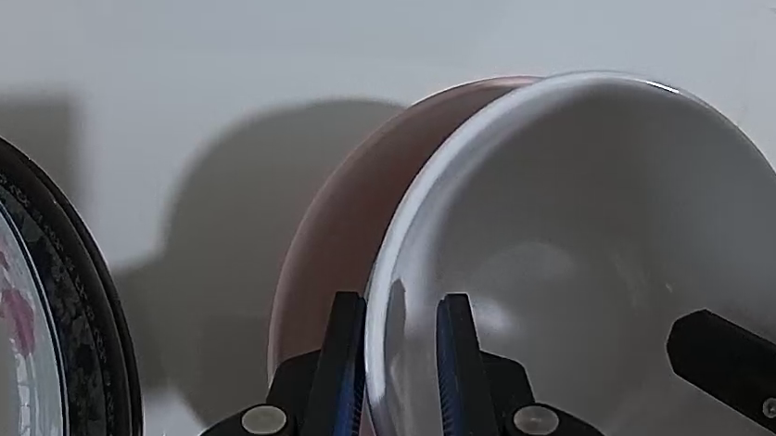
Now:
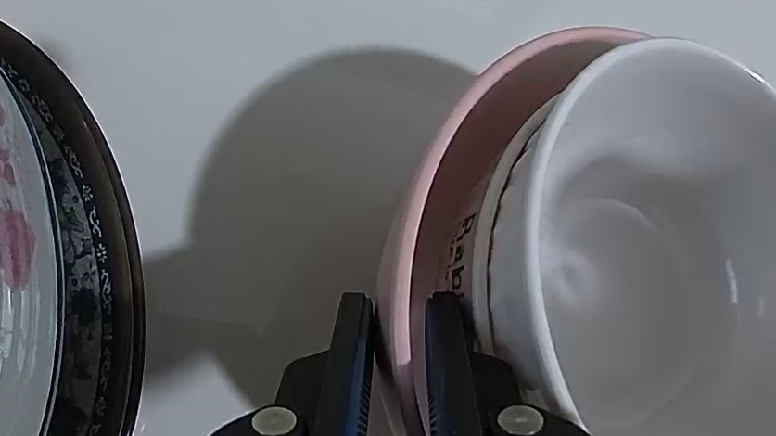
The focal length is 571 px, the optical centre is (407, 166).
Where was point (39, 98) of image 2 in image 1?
[16, 188]
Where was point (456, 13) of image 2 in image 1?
[391, 20]
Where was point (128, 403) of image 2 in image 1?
out of view
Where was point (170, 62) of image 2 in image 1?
[128, 125]
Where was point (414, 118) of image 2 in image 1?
[360, 133]
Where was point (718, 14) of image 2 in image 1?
out of view
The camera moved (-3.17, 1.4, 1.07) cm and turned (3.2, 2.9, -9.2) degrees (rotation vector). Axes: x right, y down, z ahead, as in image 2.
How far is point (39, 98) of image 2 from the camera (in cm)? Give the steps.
Same point in image 1: (16, 188)
Lens distortion: too large to triangulate
Depth: about 14.2 cm
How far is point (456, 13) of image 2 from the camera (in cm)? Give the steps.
Same point in image 1: (391, 20)
Lens distortion: small
Without the rotation = (391, 20) rotated by (-3.2, -2.9, 9.2) degrees = (383, 50)
Disparity in x = 383 - 456 = -73 px
Pixels from centre = 383 - 407 = -24 px
Depth = (focal length * move right - pixels from centre * move ahead) / disparity = (571 * (-3.17) - (-24) * 1.07) / (-73) = (-1810.07 - (-25.68)) / (-73) = -1784.39 / (-73) = 24.4 cm
